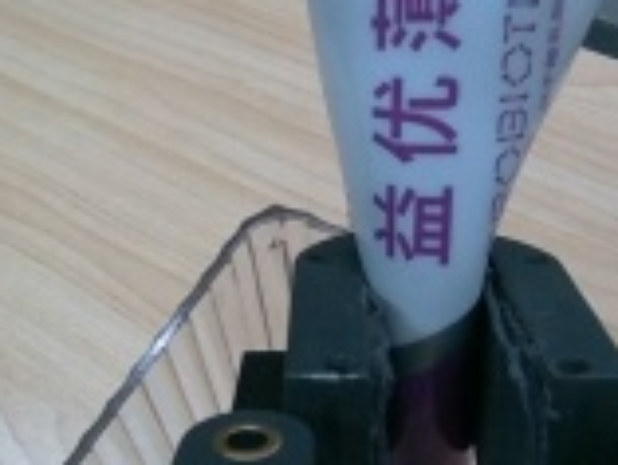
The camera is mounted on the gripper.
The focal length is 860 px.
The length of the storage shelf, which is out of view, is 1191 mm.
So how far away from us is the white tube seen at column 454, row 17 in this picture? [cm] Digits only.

7.3

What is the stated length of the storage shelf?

The stated length of the storage shelf is 1191 mm.

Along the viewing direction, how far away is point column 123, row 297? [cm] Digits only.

27.9

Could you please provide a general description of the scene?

A pale tube printed with purple Chinese characters is positioned between the dark jaws of a gripper. Part of a metal wire basket is visible behind the gripper, above a light surface with a wood-grain pattern.

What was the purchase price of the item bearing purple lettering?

The purchase price cannot be determined from the photograph.

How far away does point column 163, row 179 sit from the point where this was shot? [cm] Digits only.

31.2

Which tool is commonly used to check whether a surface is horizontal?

A spirit level.

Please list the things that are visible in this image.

The image shows a white tube with purple lettering, dark gripper jaws, a wire basket and a light wood-grain surface.

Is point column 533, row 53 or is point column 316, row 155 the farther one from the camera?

point column 316, row 155

